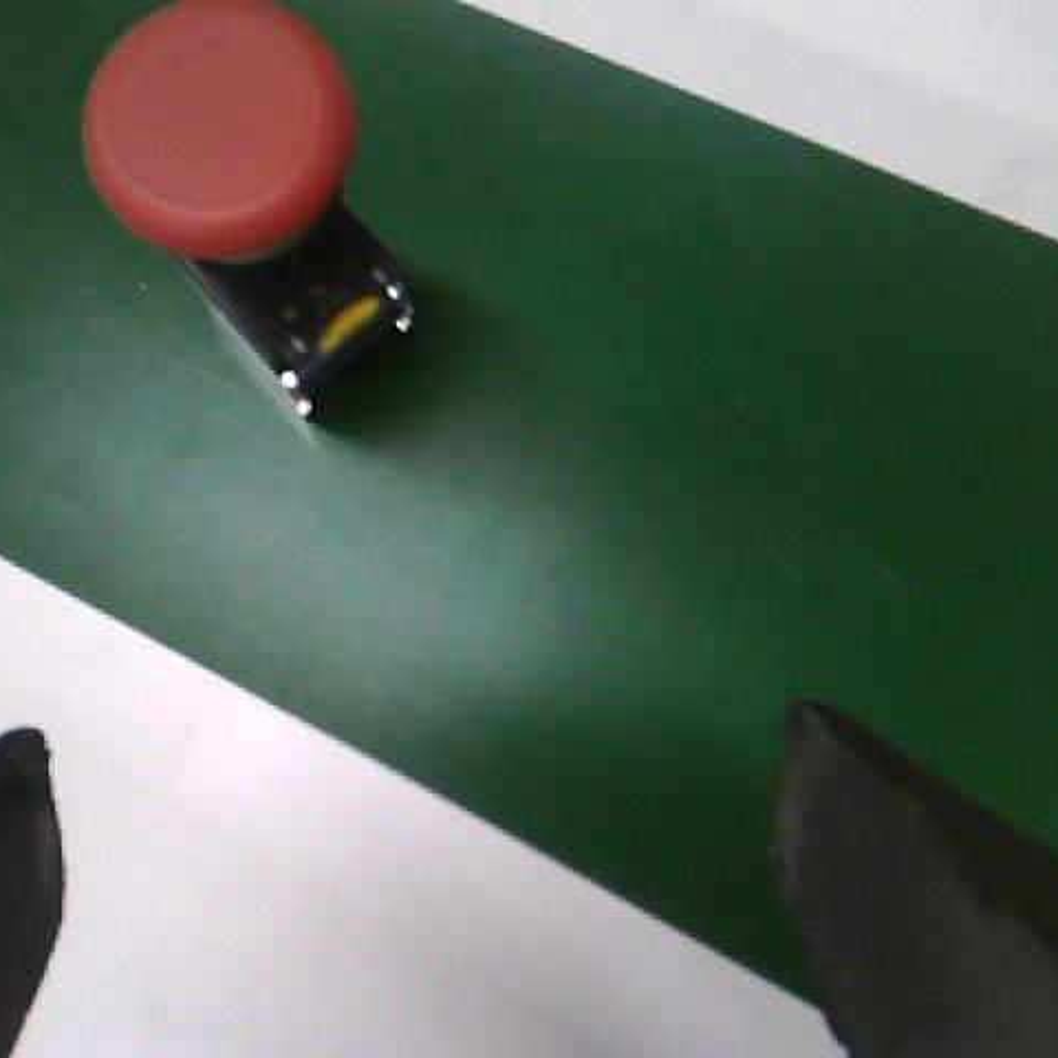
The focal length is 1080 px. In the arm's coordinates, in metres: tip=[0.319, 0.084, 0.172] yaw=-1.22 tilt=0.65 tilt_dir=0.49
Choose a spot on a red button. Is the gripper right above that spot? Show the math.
Red button: at (221, 109)
Where the gripper would land: (475, 805)
Gap right in the image: about -0.024 m
Gap up in the image: about 0.088 m
Image right, in the arm's axes = (cos(yaw), sin(yaw)) = (cos(-1.22), sin(-1.22)) = (0.344, -0.939)
Image up, in the arm's axes = (-sin(yaw), cos(yaw)) = (0.939, 0.344)
Move = gap right * image right + gap up * image up = -0.024 * (0.344, -0.939) + 0.088 * (0.939, 0.344) = (0.074, 0.053) m
Goal = tip + move = (0.319, 0.084) + (0.074, 0.053) = (0.393, 0.137) m
Distance to move = sqrt(0.074^2 + 0.053^2) = 0.091 m
Lined up (within 0.02 m)? 0.091 >= 0.02, so no
